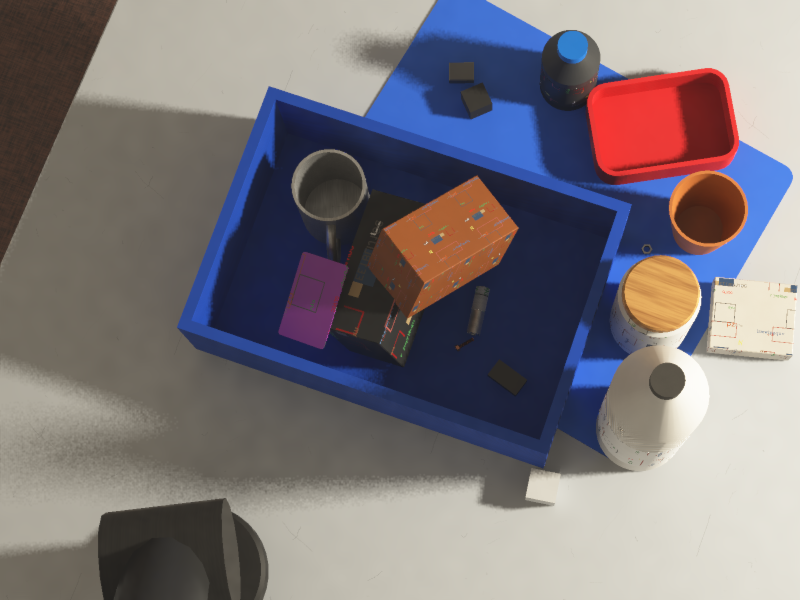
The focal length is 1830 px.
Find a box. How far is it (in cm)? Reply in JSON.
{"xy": [752, 318], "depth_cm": 185.3}
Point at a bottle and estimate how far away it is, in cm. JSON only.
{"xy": [651, 407], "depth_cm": 159.3}
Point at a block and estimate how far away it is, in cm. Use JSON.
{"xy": [461, 72], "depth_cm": 194.0}
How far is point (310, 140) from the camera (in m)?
1.94
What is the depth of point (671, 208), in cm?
182.0
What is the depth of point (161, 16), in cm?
198.2
